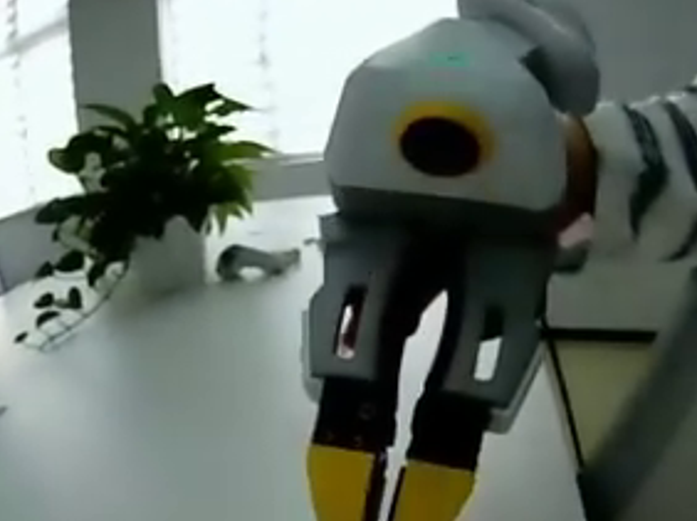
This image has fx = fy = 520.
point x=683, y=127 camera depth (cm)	23
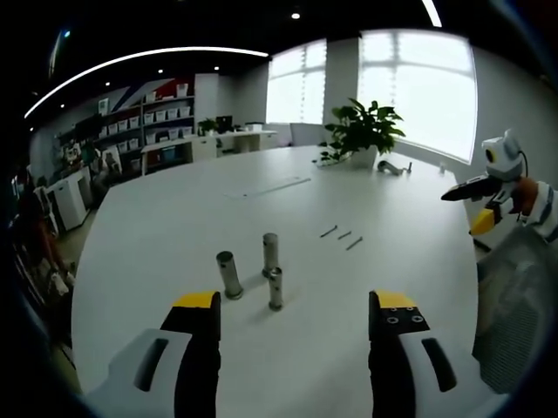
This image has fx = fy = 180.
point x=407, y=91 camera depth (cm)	167
